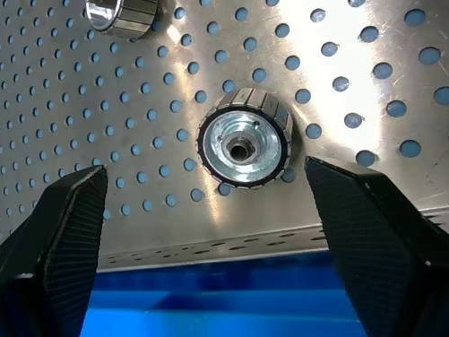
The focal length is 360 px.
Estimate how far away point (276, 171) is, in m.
0.137
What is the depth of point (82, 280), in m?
0.079
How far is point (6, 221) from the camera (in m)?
0.266
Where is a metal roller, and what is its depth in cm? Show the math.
Location: (243, 135)
Edge pixels: (197, 134), (290, 141)
Size in pixels = √((290 - 197)² + (141 - 134)²) = 93 px
Real size ≈ 3.6 cm
Depth = focal length × real size / size in pixels = 360 × 3.6 / 93 = 13.9 cm
